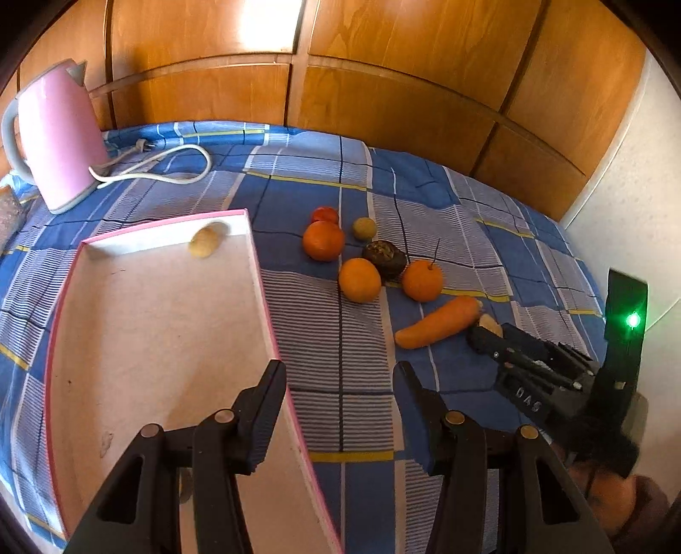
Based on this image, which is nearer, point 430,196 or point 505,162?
point 430,196

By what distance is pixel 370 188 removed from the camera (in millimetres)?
336

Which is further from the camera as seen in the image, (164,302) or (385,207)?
(385,207)

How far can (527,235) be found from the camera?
15.15 inches

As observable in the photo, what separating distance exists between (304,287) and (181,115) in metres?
0.42

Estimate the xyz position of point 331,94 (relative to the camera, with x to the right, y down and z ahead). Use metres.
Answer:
(-0.012, -0.338, 0.343)

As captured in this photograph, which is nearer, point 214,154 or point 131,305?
point 131,305

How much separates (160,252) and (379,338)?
0.22m

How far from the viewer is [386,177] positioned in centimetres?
34.7

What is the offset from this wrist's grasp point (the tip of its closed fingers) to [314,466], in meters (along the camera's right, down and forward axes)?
(-0.015, 0.074, 0.012)

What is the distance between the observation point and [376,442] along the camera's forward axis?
0.16 metres

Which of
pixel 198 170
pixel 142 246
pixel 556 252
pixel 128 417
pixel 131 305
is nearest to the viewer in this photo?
pixel 128 417

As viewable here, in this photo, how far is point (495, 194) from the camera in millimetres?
421

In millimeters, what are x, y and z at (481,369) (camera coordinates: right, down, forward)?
(133, 67, 210)

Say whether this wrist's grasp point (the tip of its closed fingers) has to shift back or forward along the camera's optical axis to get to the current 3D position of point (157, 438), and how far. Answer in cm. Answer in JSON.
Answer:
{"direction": "back", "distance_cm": 7.2}

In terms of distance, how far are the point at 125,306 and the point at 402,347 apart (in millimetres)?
240

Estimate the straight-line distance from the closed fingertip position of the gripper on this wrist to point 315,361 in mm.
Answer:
61

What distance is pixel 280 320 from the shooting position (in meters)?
0.20

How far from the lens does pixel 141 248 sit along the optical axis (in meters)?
0.20

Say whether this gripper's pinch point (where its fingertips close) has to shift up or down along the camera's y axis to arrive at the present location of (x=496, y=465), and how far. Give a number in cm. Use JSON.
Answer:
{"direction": "down", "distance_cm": 2.1}

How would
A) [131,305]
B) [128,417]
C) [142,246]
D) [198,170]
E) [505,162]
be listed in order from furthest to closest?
[505,162], [198,170], [142,246], [131,305], [128,417]

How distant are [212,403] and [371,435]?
11.0 centimetres

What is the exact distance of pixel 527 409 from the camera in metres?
0.11

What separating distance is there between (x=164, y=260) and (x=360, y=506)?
0.845ft

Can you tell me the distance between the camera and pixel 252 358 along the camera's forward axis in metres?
0.18

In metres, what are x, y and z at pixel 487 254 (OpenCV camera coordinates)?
(0.195, -0.055, 0.299)

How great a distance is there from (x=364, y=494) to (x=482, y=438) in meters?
0.12
